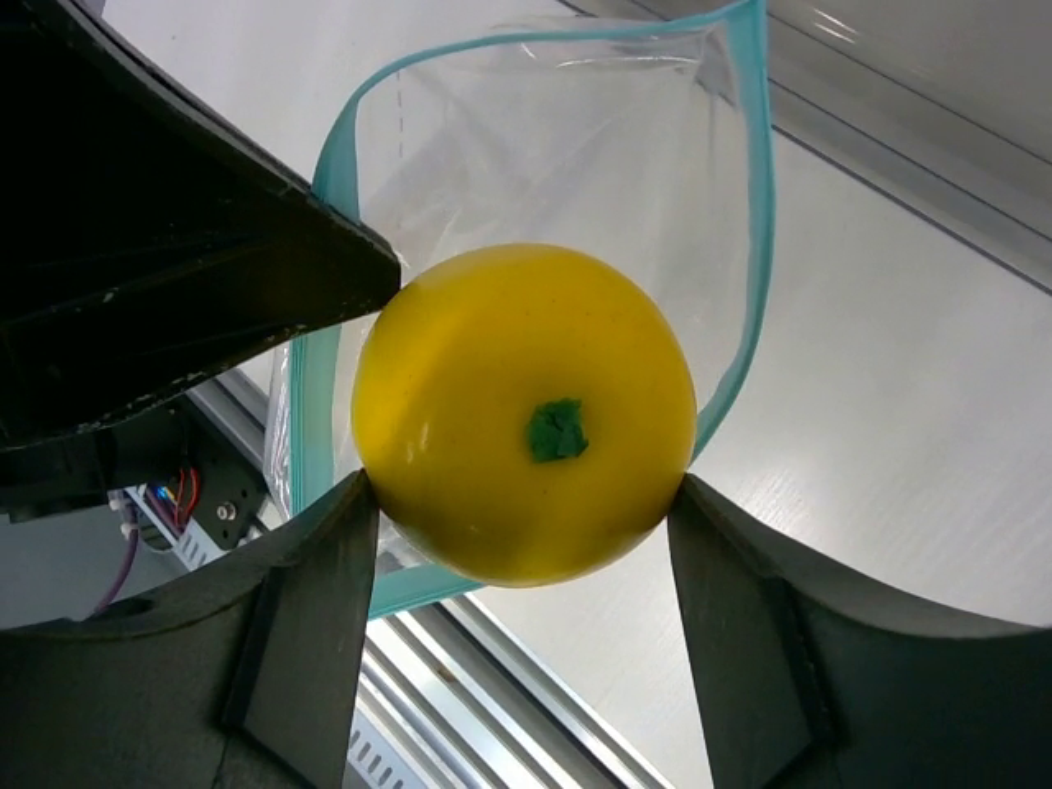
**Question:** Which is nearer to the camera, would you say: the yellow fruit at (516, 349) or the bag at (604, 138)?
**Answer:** The yellow fruit.

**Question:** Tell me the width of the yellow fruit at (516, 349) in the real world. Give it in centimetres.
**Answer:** 6.9 centimetres.

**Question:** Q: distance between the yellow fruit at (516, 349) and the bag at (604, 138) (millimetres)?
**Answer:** 254 millimetres.

